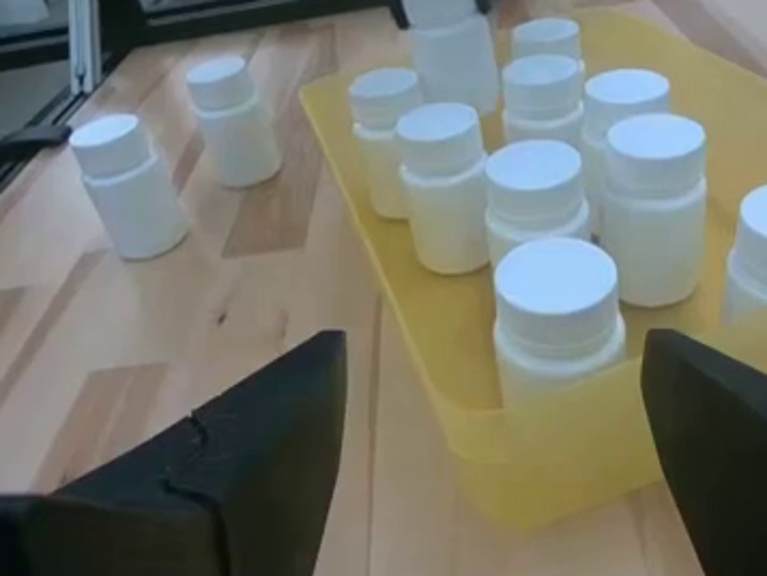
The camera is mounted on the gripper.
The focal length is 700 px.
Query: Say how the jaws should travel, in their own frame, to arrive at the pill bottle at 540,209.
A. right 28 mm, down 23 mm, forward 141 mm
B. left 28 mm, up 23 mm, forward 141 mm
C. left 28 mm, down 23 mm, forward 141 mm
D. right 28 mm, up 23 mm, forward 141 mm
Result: A
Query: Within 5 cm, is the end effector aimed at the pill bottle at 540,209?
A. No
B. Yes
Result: B
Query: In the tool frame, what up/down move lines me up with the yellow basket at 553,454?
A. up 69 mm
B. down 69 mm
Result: B
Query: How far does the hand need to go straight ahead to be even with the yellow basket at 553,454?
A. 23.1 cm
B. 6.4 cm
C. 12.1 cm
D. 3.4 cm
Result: B
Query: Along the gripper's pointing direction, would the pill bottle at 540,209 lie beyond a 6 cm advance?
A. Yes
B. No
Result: A
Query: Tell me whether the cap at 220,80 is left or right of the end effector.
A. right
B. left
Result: B
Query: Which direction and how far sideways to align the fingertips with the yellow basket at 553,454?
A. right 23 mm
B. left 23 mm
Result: A
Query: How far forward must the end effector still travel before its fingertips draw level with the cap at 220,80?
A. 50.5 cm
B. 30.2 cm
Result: B
